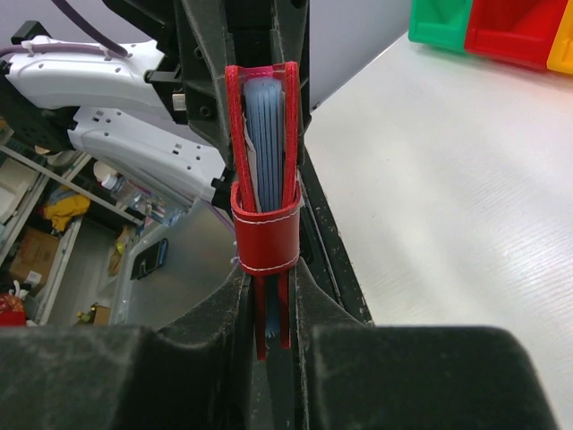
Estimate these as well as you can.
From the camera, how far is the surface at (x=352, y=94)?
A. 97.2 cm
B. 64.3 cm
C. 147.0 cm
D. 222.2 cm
B
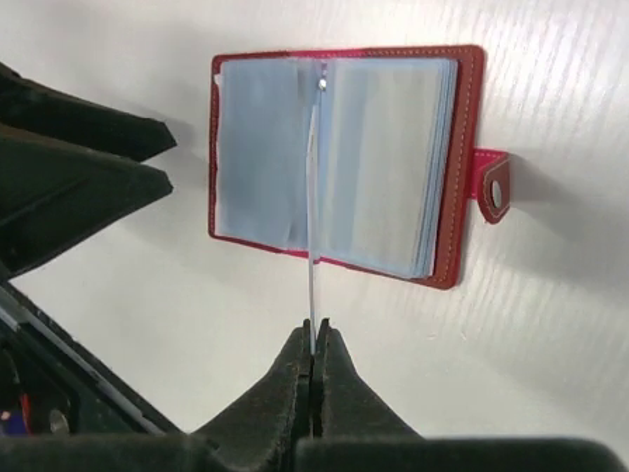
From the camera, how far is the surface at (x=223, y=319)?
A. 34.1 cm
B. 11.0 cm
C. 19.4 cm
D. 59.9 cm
A
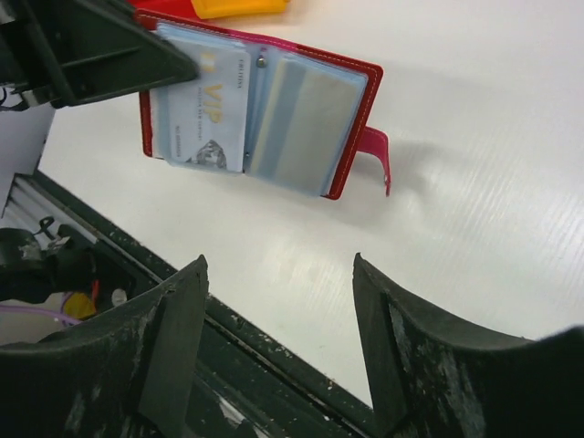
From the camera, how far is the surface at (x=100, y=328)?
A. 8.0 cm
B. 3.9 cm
A
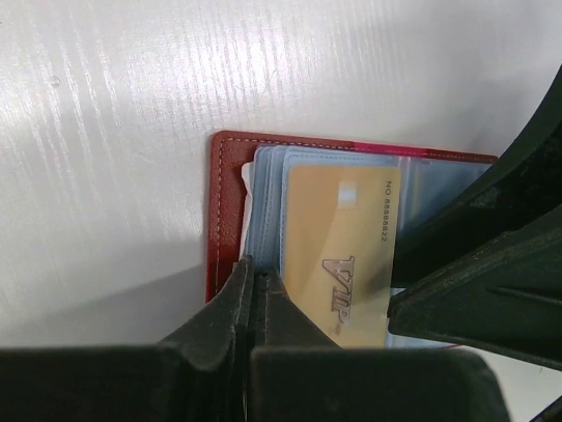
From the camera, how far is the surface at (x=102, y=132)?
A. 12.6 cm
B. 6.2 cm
A
